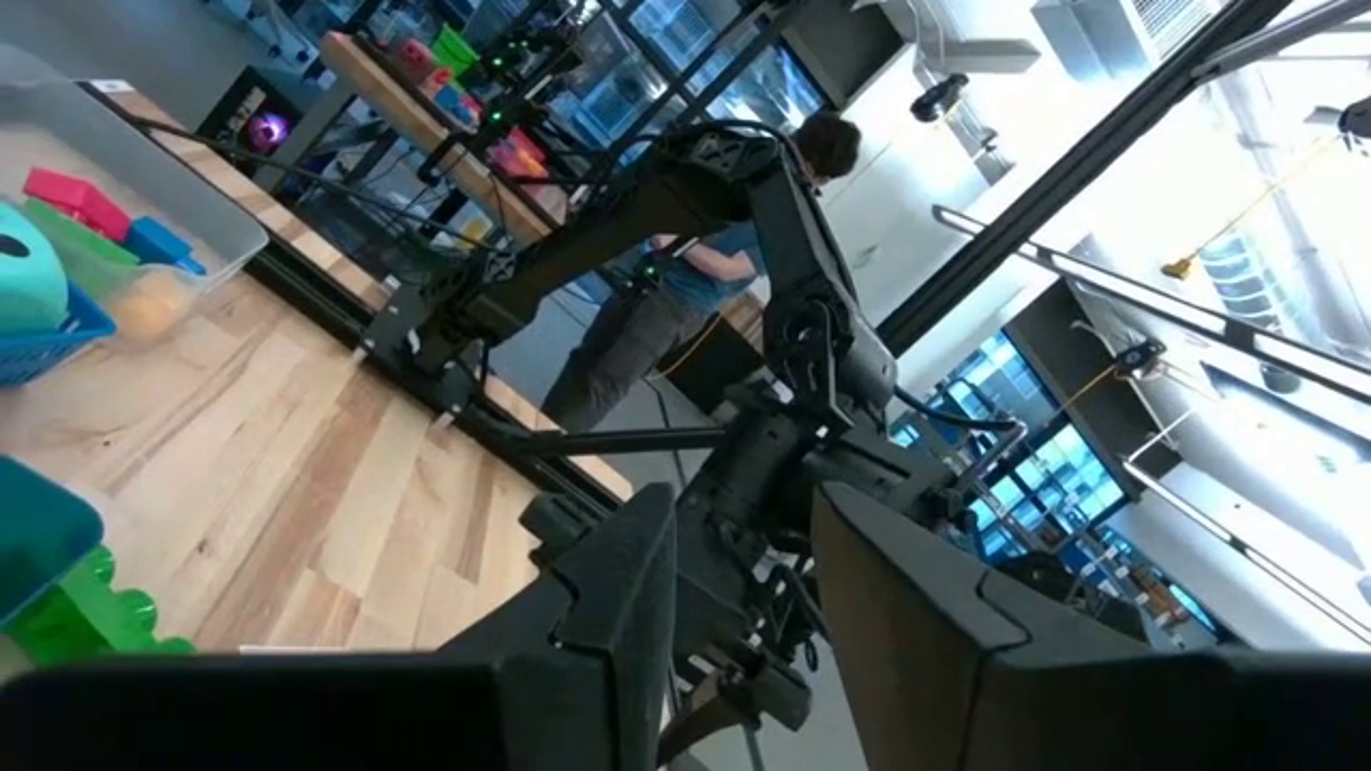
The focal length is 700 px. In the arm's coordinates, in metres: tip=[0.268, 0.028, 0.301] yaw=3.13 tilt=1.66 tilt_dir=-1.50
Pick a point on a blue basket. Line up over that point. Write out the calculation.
Blue basket: pixel (35, 356)
Going straight down, the gripper lands: below the image
Error right in the image: about -0.246 m
Error up in the image: about 0.256 m
Image right, in the arm's axes = (cos(yaw), sin(yaw)) = (cos(3.13), sin(3.13)) = (-1.000, 0.012)
Image up, in the arm's axes = (-sin(yaw), cos(yaw)) = (-0.012, -1.000)
Move = error right * image right + error up * image up = -0.246 * (-1.000, 0.012) + 0.256 * (-0.012, -1.000) = (0.243, -0.259) m
Target = tip + move = (0.268, 0.028) + (0.243, -0.259) = (0.511, -0.231) m
Length of the move = sqrt(0.243^2 + (-0.259)^2) = 0.355 m
Already lined up (within 0.02 m)? 0.355 >= 0.02, so no
